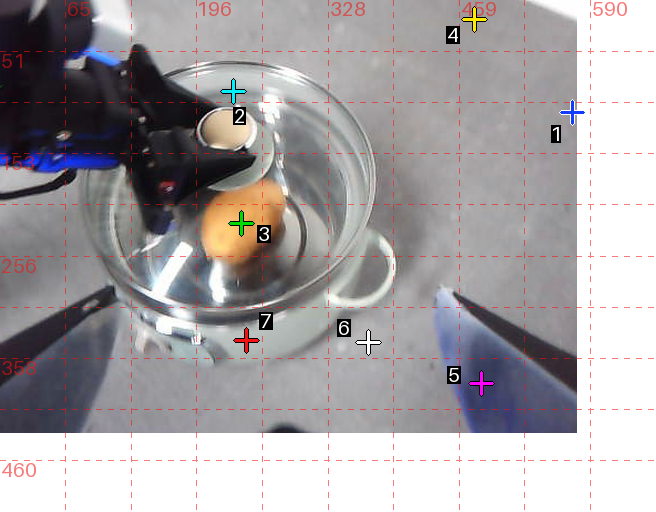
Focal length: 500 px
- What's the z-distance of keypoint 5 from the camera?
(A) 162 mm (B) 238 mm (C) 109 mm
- (C)
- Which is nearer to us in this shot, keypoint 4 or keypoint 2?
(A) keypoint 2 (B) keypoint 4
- (A)
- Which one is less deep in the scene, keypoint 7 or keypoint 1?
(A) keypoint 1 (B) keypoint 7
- (B)
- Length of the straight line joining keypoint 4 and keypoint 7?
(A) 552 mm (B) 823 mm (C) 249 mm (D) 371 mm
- (A)
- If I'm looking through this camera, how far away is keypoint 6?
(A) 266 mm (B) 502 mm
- (B)
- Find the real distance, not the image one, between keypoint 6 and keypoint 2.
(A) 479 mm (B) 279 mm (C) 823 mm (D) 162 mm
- (B)
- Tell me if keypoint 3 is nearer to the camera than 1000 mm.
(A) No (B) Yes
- (B)
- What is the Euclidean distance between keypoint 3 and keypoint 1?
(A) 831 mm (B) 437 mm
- (B)
